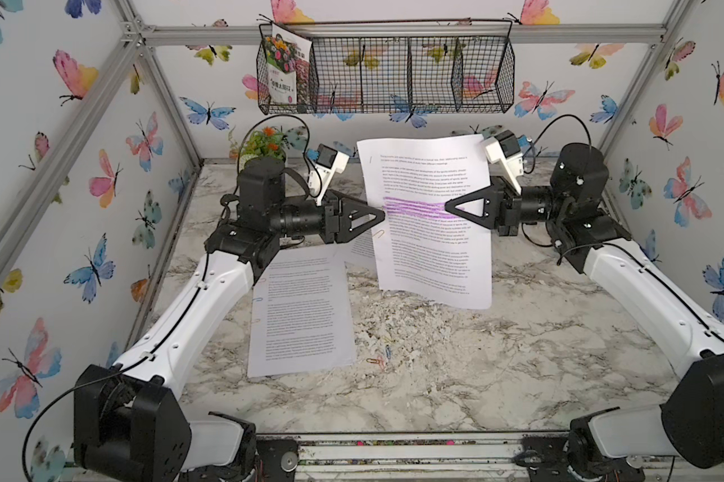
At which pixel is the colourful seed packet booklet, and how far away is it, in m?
(283, 61), 0.916 m
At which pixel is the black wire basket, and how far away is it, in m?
(347, 67), 1.001 m
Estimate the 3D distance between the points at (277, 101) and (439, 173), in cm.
49.7
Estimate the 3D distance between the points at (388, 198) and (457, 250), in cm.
14.2
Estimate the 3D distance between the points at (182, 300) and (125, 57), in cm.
64.4
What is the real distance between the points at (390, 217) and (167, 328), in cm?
38.4
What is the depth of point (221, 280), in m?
0.52
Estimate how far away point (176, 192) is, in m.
1.18
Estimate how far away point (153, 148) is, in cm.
106.6
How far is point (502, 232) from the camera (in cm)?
62.7
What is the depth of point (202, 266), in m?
0.53
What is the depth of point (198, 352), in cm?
48.0
